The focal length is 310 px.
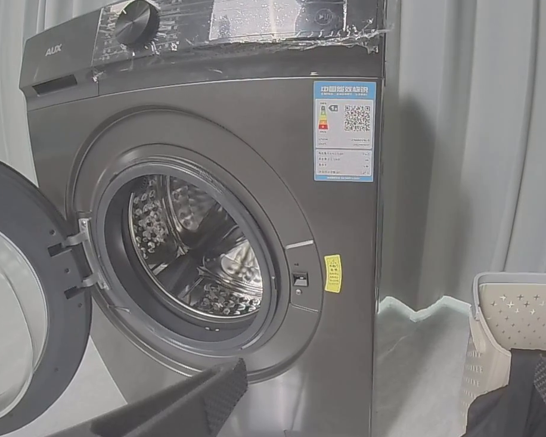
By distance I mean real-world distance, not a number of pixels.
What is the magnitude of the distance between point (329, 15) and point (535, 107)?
0.811m

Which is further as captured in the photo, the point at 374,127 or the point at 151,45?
the point at 151,45

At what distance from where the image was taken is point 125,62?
1.267ft

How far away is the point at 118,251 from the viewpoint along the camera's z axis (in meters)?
0.570

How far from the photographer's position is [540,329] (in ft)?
1.695

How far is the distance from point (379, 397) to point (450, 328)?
1.179 ft

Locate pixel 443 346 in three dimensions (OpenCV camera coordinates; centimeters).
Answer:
(49.1, 40.3, 80.1)

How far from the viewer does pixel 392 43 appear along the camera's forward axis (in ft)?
2.415

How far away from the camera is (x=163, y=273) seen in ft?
2.529

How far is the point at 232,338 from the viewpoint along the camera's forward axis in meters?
0.509

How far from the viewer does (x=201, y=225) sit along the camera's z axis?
2.711 feet

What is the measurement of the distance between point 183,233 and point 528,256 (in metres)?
1.072

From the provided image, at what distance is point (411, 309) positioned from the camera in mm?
987

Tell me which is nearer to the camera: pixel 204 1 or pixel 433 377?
pixel 204 1

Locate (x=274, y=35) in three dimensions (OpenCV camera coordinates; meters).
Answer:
(-0.009, -0.192, 0.306)

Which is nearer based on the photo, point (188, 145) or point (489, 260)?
point (188, 145)

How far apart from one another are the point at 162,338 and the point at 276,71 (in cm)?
49.4
